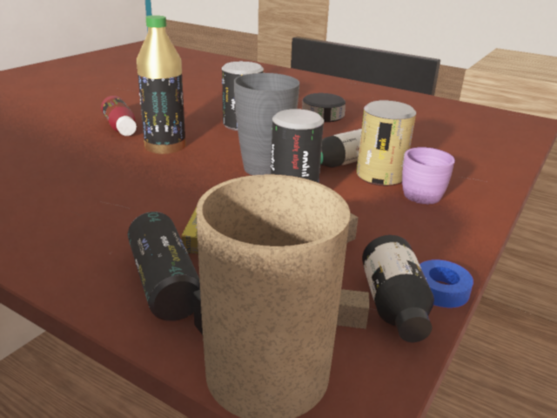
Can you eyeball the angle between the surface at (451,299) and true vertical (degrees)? 0
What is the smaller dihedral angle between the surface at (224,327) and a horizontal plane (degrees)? 89
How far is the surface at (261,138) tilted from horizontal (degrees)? 83
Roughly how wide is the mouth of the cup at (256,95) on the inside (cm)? 9.1
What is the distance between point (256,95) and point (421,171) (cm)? 24.7
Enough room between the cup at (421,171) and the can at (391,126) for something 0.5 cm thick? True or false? True
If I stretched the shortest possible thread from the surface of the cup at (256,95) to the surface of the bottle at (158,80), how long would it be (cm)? 10.5
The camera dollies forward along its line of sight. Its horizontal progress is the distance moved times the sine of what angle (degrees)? 61
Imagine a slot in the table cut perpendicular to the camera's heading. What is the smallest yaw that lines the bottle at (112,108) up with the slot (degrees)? 63
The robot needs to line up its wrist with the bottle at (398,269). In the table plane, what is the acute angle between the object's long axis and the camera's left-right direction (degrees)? 88
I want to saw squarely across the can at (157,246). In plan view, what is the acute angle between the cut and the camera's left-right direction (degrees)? 24
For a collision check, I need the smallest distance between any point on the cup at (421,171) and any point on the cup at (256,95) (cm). 16.6
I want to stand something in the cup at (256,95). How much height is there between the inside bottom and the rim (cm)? 13.4
